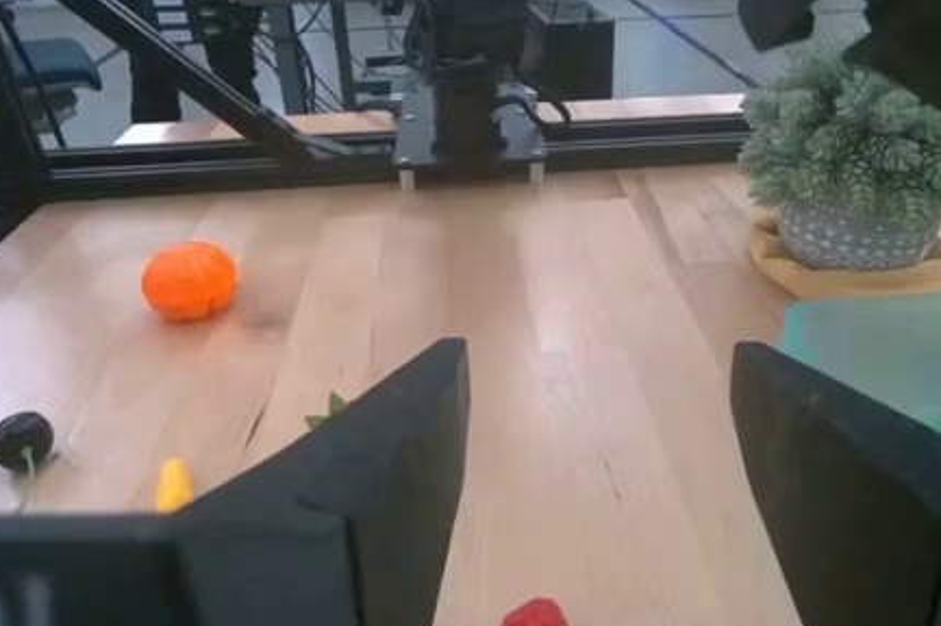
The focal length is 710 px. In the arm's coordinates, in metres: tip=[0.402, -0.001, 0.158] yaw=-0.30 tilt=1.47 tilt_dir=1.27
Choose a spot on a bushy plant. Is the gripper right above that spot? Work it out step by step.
Bushy plant: at (857, 151)
Going straight down, the gripper lands: below the picture
Error right in the picture ≈ 0.162 m
Error up in the picture ≈ 0.279 m
Picture right, in the arm's axes = (cos(yaw), sin(yaw)) = (cos(-0.30), sin(-0.30)) = (0.955, -0.296)
Picture up, in the arm's axes = (-sin(yaw), cos(yaw)) = (0.296, 0.955)
Move = error right · picture right + error up · picture up = 0.162 · (0.955, -0.296) + 0.279 · (0.296, 0.955) = (0.237, 0.218) m
Goal = tip + move = (0.402, -0.001) + (0.237, 0.218) = (0.639, 0.217) m
Distance to move = √(0.237² + 0.218²) = 0.322 m
Lined up (within 0.02 m)? 0.322 ≥ 0.02, so no
